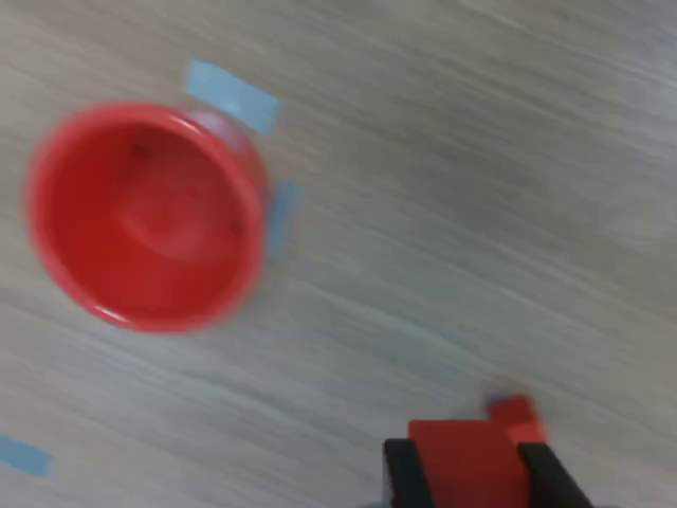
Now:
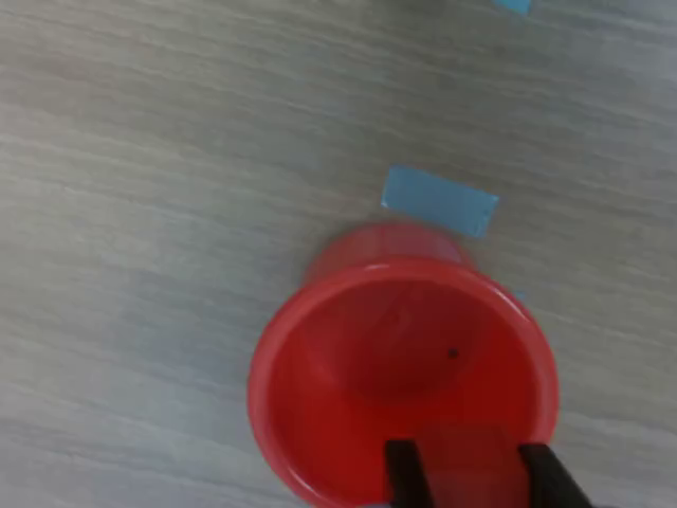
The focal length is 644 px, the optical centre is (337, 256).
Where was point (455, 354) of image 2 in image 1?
[235, 228]
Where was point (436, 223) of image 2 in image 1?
[230, 116]
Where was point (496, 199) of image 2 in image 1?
[280, 103]
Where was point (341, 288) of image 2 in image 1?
[93, 122]
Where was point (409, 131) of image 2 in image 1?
[213, 33]
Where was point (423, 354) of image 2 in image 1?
[210, 225]
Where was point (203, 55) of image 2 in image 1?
out of view
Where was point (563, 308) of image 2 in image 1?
[328, 205]
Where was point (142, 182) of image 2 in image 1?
out of view
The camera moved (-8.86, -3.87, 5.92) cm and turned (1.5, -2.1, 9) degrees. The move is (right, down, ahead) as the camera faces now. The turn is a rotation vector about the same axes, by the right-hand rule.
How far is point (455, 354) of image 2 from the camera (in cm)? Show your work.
Match in image 1: (235, 228)
Lens distortion: small
Corrected for the turn = (235, 228) rotated by (-1.5, 2.1, -9) degrees = (257, 259)
Shift in x = 257 - 455 = -198 px
Pixels from centre = 257 - 337 = -80 px
Depth = (focal length * move right - pixels from centre * move ahead) / shift = (644 * (-8.86) - (-80) * 5.92) / (-198) = (-5705.84 - (-473.6)) / (-198) = -5232.24 / (-198) = 26.4 cm
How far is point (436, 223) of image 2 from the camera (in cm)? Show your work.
Match in image 1: (230, 116)
Lens distortion: small
Corrected for the turn = (230, 116) rotated by (-1.5, 2.1, -9) degrees = (235, 151)
Shift in x = 235 - 436 = -201 px
Pixels from centre = 235 - 337 = -102 px
Depth = (focal length * move right - pixels from centre * move ahead) / shift = (644 * (-8.86) - (-102) * 5.92) / (-201) = (-5705.84 - (-603.84)) / (-201) = -5102 / (-201) = 25.4 cm
